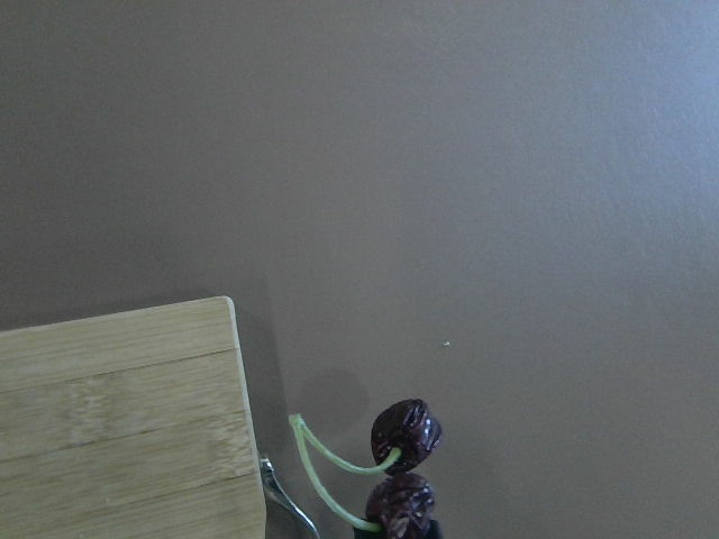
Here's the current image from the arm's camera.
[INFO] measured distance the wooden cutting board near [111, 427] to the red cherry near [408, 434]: 10.2 centimeters
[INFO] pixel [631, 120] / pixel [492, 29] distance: 8.6 centimeters
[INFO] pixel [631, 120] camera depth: 26.8 centimeters
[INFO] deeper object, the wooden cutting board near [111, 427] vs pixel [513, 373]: pixel [513, 373]
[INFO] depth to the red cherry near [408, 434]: 17.6 centimeters
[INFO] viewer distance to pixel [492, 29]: 25.5 centimeters
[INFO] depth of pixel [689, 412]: 25.4 centimeters
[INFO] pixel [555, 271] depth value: 24.7 centimeters
